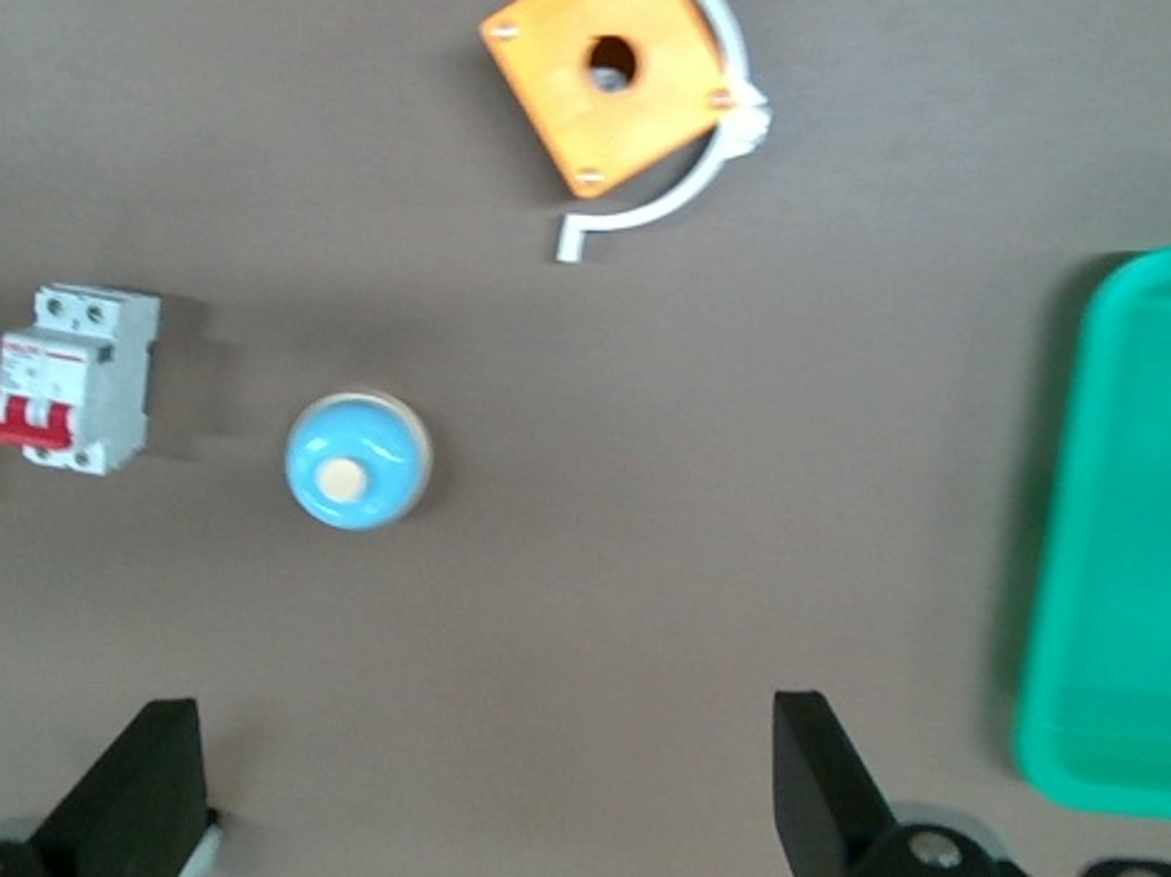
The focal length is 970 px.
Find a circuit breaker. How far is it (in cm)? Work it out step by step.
Location: (76, 369)
Endpoints: (0, 369), (147, 387)
Span in pixels = sqrt((147 - 0)^2 + (387 - 369)^2) = 148 px
Physical span: about 6.5 cm
Depth = focal length * physical span / span in pixels = 970 * 6.5 / 148 = 42.6 cm
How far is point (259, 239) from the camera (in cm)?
44.4
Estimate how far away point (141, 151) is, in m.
0.439
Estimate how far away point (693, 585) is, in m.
0.465
